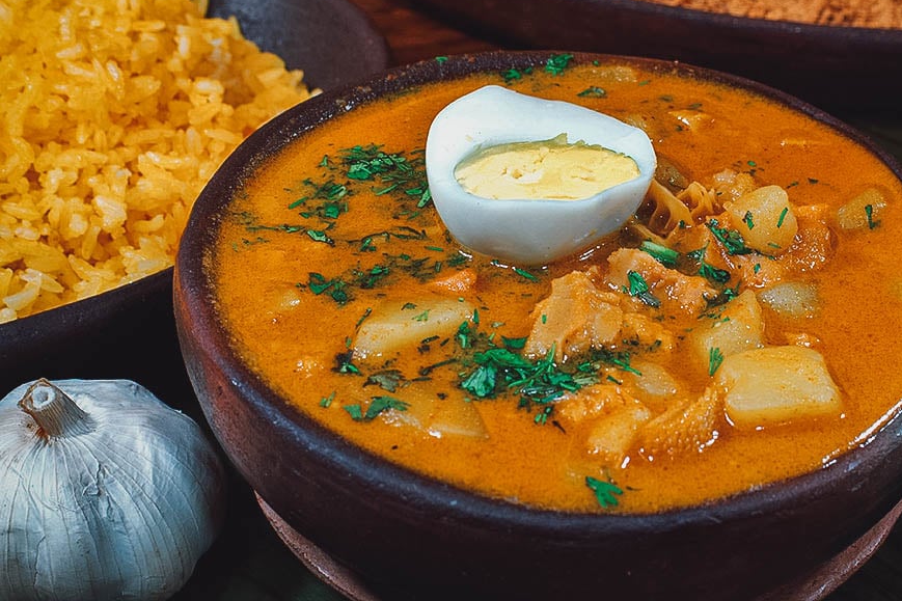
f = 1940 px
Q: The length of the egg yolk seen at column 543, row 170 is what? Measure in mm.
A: 44mm
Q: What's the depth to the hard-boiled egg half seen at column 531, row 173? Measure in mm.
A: 459mm
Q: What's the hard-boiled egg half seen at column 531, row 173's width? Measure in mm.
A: 39mm
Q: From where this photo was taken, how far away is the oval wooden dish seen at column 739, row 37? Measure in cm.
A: 62.3cm
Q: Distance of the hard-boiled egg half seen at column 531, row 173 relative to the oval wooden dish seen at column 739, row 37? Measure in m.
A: 0.180m
